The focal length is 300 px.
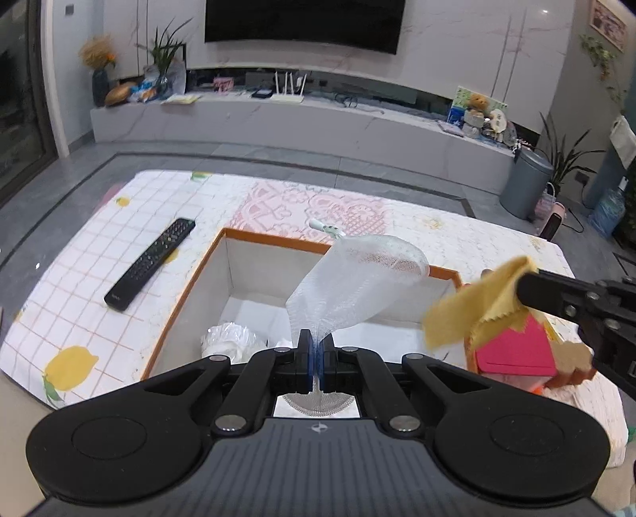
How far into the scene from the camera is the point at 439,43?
1283mm

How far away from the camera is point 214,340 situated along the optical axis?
0.986 feet

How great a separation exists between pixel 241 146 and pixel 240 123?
151 millimetres

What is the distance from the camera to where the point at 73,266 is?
40.9 centimetres

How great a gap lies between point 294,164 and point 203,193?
1.068 meters

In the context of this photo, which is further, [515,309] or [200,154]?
[200,154]

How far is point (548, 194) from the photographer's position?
1.533 metres

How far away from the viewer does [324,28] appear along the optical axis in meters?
1.271

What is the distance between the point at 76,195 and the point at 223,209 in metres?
1.369

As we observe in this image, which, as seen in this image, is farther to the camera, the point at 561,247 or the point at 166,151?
the point at 166,151

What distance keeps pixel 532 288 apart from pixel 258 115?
1.761 metres

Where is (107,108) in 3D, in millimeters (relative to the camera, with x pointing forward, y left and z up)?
(1506, 1525, 1147)

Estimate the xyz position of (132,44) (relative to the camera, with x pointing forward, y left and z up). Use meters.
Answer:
(1.328, 1.321, 1.577)

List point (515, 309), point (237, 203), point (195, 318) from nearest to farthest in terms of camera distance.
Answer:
point (515, 309), point (195, 318), point (237, 203)

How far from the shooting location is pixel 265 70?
1.547 meters

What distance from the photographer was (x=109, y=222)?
1.645 ft

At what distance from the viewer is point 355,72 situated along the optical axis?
152.0cm

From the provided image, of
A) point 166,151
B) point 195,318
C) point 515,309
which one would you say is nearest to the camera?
point 515,309

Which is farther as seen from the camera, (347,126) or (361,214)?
(347,126)

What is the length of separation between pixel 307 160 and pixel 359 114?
40.0 centimetres

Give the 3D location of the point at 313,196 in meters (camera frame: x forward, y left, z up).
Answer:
(0.622, 0.013, 0.151)

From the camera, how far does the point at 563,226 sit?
5.123 feet

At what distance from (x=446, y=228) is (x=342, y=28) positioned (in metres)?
1.420
